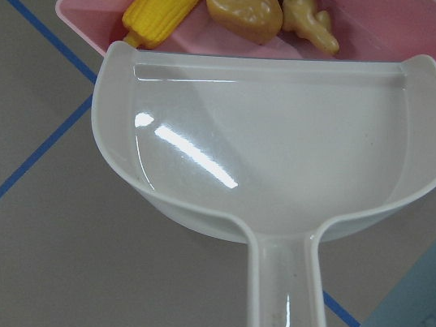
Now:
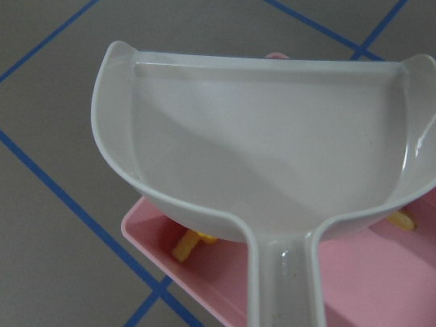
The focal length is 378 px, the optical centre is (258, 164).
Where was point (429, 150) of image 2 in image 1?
moved
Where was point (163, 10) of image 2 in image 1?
out of view
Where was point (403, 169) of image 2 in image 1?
moved
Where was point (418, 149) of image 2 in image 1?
moved
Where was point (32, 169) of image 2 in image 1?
out of view
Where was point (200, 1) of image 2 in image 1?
out of view
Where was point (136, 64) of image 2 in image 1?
moved
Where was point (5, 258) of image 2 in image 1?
out of view
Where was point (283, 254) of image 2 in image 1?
moved
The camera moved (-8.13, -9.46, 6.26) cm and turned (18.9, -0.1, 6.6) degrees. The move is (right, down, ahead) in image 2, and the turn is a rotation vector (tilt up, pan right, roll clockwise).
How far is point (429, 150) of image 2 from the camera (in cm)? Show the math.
Match in image 1: it moved, so can't triangulate
Depth by eye ≈ 22.0 cm
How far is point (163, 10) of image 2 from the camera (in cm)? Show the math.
Match in image 1: out of view, so can't triangulate
Depth by eye ≈ 58.3 cm
